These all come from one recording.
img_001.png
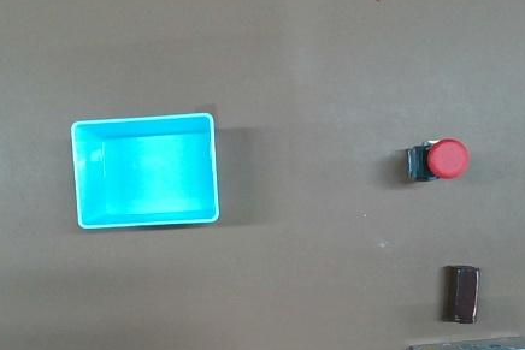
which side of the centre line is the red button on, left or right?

right

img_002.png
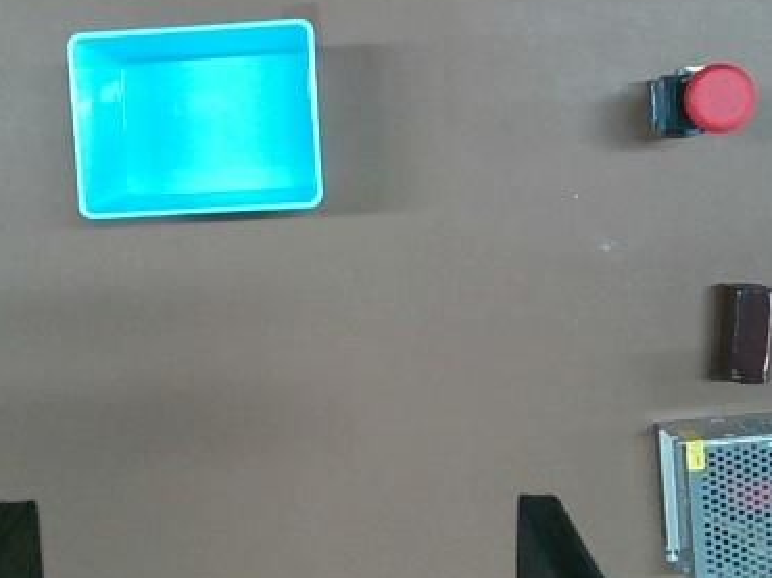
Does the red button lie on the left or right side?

right

